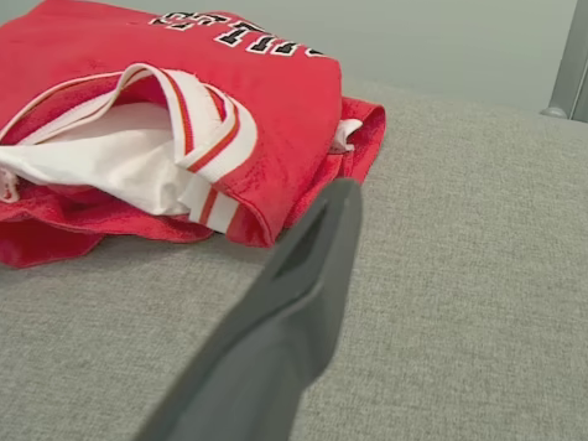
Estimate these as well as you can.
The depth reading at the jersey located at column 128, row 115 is 30.7 centimeters.
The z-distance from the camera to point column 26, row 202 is 29.1 centimeters.
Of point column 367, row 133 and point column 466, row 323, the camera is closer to point column 466, row 323.
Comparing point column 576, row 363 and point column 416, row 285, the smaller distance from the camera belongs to point column 576, row 363.
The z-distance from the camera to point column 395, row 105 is 43.1 centimeters.
